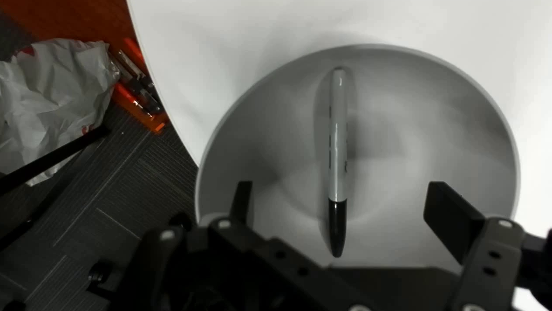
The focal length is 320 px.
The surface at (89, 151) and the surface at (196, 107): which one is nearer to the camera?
It's the surface at (196, 107).

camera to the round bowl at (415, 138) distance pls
Roughly 217 millimeters from the viewpoint.

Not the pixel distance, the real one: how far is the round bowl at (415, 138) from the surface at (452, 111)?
Straight line: 35 millimeters.

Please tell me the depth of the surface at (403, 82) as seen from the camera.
186 millimeters, roughly.

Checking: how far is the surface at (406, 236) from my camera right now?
Roughly 230 millimeters.

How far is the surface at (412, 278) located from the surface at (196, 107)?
Looks like 166 millimeters.

